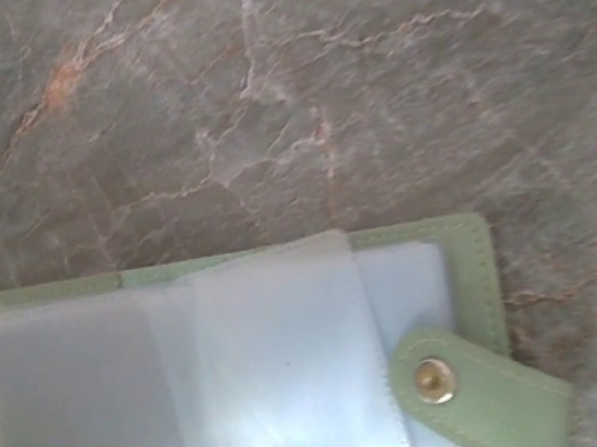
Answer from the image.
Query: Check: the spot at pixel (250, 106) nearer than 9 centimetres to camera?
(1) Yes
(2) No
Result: (2) No
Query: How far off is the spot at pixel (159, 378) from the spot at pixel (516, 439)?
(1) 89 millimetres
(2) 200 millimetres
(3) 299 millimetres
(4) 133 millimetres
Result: (1) 89 millimetres
